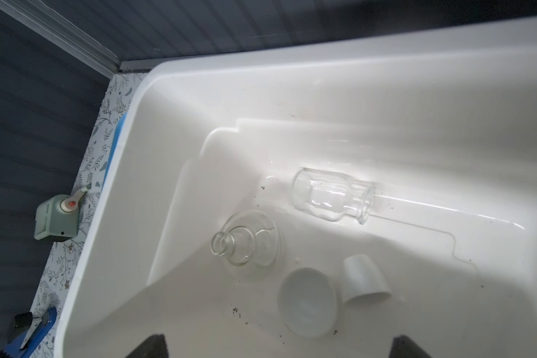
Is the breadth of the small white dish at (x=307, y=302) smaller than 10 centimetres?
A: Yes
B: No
A
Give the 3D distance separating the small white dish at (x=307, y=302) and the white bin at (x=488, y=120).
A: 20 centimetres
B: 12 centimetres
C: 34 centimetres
A
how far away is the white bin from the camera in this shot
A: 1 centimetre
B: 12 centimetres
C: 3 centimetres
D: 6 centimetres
B
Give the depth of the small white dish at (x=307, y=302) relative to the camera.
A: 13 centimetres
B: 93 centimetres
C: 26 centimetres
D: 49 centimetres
C
